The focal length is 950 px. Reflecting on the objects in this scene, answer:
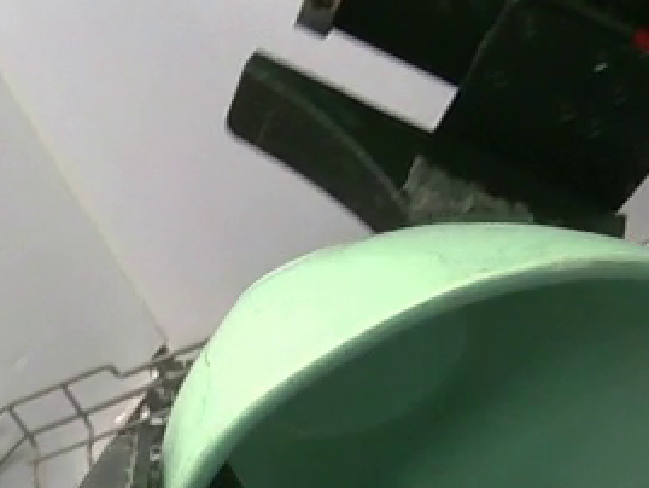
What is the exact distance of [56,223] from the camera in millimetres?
891

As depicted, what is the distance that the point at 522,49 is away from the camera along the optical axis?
23.3 cm

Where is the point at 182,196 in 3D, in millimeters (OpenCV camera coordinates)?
(-131, -42, 866)

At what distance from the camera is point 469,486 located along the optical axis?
173 mm

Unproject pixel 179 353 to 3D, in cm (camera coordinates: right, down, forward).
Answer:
(-14.9, 11.3, 96.3)

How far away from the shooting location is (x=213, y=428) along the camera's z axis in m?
0.112

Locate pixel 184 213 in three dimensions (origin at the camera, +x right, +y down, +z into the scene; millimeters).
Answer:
(-130, -27, 877)

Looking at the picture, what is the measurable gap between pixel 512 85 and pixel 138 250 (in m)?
0.728

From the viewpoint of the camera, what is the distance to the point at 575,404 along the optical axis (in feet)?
0.537

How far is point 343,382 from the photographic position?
17.2 cm

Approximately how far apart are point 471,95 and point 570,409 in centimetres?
10.1

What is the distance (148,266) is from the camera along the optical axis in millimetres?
938

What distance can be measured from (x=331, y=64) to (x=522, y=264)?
0.629m

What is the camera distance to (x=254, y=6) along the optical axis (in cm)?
72.6

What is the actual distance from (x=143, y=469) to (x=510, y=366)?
0.228ft

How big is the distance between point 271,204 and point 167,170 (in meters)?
0.103

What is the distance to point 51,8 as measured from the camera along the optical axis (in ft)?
2.631

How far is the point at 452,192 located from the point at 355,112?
31 mm
